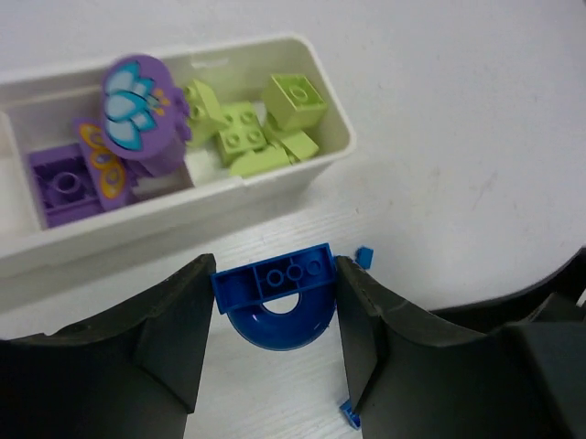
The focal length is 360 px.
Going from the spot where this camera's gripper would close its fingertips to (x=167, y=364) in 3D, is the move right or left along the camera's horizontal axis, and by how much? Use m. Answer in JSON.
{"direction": "left", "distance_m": 0.027}

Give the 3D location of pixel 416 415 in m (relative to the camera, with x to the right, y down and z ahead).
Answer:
(0.022, 0.035, 0.065)

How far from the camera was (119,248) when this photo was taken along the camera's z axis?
23.5 cm

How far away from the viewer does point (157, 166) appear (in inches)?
7.95

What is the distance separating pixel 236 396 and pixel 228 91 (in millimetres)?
217

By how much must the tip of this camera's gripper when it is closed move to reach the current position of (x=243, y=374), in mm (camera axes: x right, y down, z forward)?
(-28, 82, 85)

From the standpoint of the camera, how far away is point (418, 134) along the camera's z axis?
1.097ft

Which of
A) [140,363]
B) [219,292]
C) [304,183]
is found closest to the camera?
[140,363]

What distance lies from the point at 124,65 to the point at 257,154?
9.3 cm

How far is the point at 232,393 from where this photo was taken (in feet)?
0.75

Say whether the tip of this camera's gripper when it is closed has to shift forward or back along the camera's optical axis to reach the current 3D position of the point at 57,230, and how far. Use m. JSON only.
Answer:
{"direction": "forward", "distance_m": 0.022}

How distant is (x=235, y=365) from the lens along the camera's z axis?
23.4 cm

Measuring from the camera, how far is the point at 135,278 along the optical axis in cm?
23.3

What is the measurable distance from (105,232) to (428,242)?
24.2 cm

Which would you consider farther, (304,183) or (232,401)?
(304,183)

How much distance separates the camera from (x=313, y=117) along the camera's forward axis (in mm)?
250

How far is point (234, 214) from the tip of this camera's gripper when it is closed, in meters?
0.12

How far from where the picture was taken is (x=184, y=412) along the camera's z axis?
0.10 m

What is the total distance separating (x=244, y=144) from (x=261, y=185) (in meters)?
0.05

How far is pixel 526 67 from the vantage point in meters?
0.41

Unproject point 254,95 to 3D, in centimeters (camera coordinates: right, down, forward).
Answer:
(-3.3, -10.4, 28.9)

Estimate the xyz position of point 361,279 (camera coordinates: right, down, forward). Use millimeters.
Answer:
(21, 18, 115)

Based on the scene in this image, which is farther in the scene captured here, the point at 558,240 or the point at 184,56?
the point at 558,240

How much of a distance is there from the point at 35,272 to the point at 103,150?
8.5 cm

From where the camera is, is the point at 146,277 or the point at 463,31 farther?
the point at 463,31

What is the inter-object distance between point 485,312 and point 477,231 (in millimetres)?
124

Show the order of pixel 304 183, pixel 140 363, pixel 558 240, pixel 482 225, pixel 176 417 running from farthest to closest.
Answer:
1. pixel 558 240
2. pixel 482 225
3. pixel 304 183
4. pixel 176 417
5. pixel 140 363
